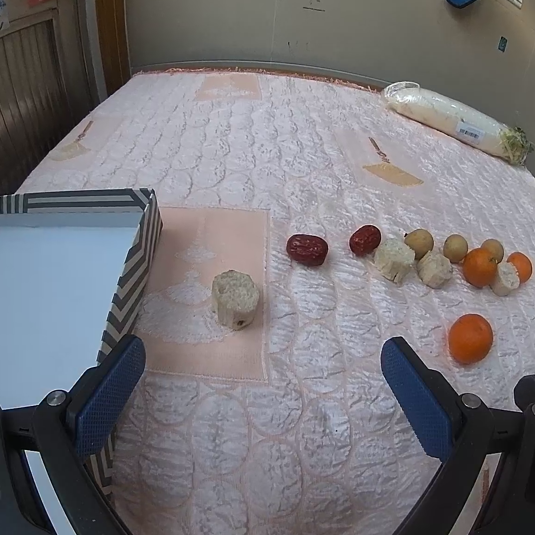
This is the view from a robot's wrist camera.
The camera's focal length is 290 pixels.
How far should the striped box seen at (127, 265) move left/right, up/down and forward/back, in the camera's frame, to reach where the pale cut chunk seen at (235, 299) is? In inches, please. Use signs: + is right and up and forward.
(2.2, -0.7, 0.6)
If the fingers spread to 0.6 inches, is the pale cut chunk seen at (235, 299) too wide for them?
yes
